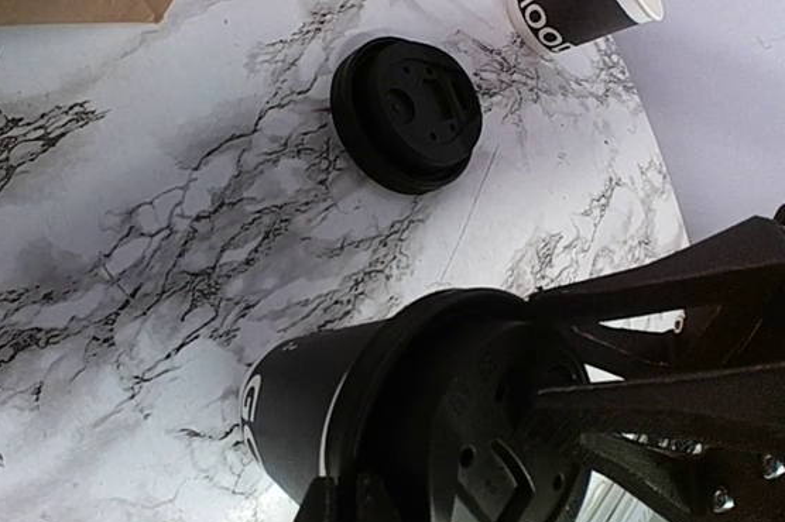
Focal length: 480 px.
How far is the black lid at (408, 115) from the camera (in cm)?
25.6
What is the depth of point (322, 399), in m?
0.109
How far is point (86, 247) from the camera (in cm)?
16.7
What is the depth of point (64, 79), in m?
0.168
